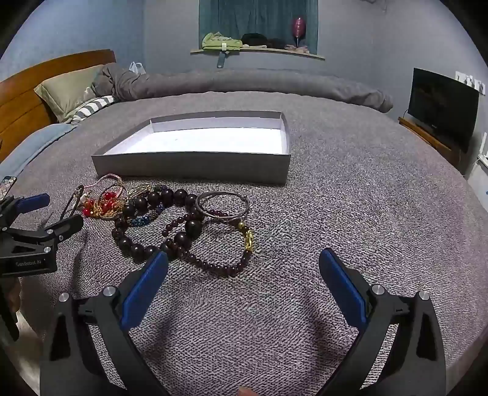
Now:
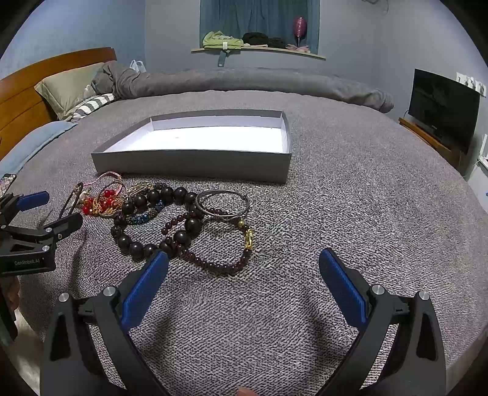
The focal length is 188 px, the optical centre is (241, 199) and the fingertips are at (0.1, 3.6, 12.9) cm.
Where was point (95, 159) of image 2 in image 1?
[96, 161]
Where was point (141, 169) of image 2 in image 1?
[141, 172]
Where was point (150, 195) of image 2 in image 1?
[151, 197]
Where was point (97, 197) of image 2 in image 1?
[98, 200]
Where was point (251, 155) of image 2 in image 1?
[251, 157]
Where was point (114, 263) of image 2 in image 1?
[115, 265]
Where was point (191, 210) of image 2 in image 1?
[192, 212]
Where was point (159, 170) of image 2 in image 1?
[159, 172]
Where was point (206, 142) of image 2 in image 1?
[205, 144]
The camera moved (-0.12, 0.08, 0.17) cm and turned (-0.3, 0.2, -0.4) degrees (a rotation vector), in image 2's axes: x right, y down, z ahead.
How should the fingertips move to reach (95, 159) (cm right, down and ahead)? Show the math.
Match in image 1: (96, 161)
Lens distortion: too large to triangulate
Depth ≈ 21.8 cm
Right of the camera ≈ -22.2 cm
Down from the camera ≈ -6.2 cm
From the fingertips = (right, down, depth) − fingertips = (-22.2, -6.2, 21.8) − (0.1, 3.6, 12.9) = (-22.3, -9.8, 8.9) cm
Between the fingers? no
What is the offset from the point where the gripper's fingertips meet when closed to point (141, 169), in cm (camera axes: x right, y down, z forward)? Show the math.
Match in image 1: (141, 172)
Lens distortion: too large to triangulate
Depth ≈ 21.6 cm
Right of the camera ≈ -13.0 cm
Down from the camera ≈ -3.9 cm
From the fingertips = (right, down, depth) − fingertips = (-13.0, -3.9, 21.6) − (0.1, 3.6, 12.9) = (-13.1, -7.5, 8.7) cm
Between the fingers? no
